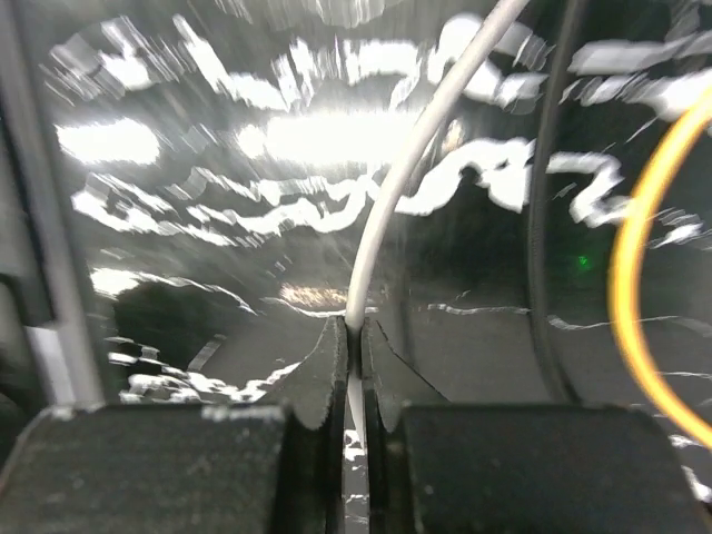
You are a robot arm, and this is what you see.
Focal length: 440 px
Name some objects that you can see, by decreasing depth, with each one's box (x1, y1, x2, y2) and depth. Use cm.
- black cable: [527, 0, 589, 404]; 17.9 cm
- yellow cable: [609, 89, 712, 449]; 14.2 cm

